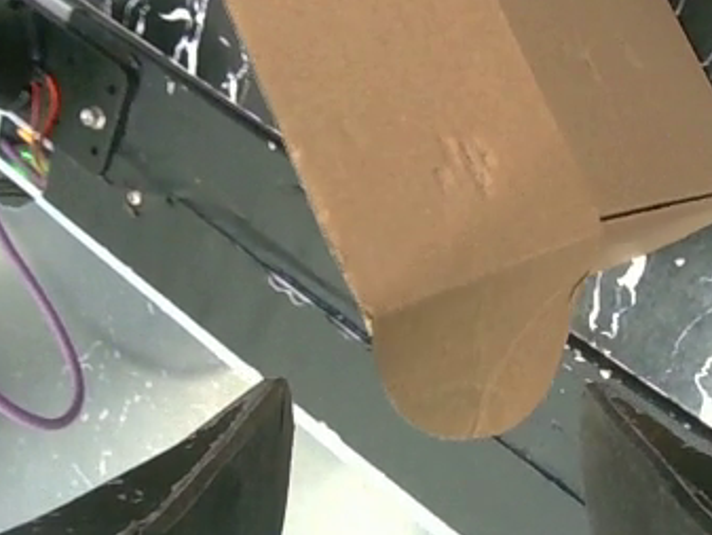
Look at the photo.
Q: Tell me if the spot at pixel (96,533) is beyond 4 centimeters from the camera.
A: yes
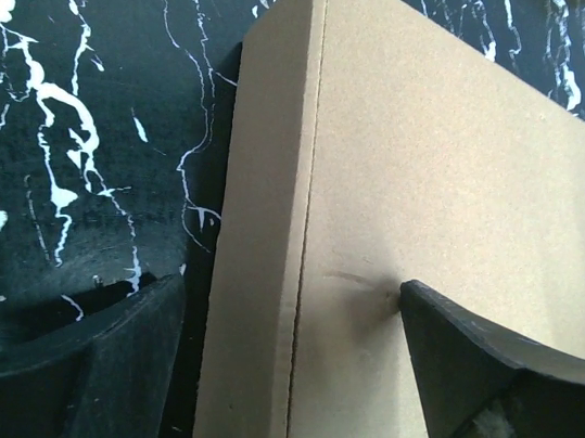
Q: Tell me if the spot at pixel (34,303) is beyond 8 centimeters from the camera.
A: yes
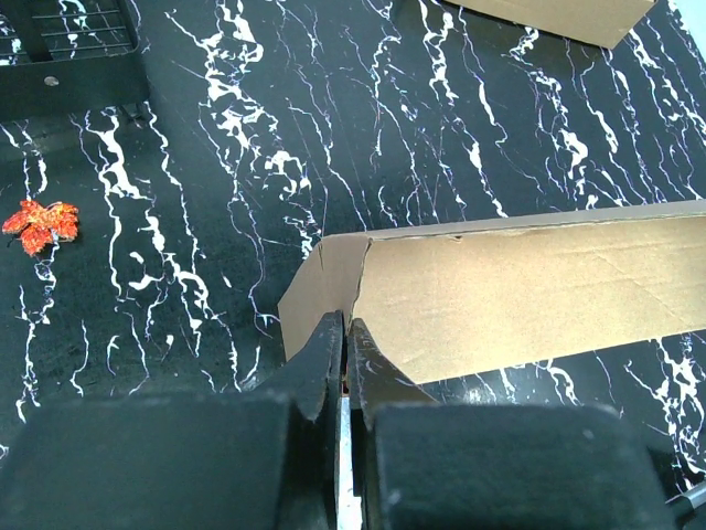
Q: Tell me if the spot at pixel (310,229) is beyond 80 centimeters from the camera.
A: no
